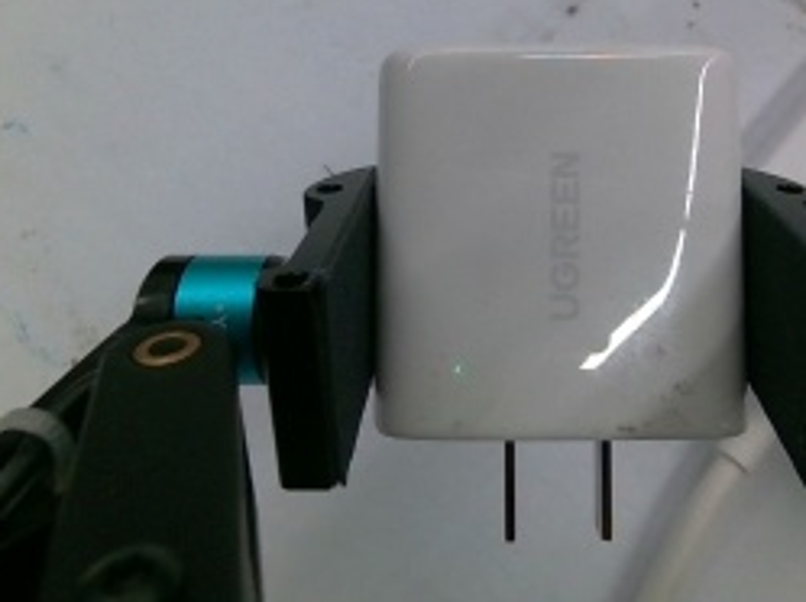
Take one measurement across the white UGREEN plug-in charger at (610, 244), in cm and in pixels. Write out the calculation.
True size ≈ 4.8 cm
Endpoints: (380, 244), (739, 244)
Size in pixels = 739 - 380 = 359 px
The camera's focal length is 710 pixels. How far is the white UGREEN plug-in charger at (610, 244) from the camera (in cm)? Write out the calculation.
Depth = focal length * true size / size in pixels = 710 * 4.8 / 359 = 9.5 cm
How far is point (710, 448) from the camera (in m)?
0.19
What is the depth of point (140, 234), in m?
0.20
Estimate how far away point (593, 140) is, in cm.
9.3
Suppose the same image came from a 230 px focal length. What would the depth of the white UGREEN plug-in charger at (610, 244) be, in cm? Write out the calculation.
Depth = focal length * true size / size in pixels = 230 * 4.8 / 359 = 3.1 cm
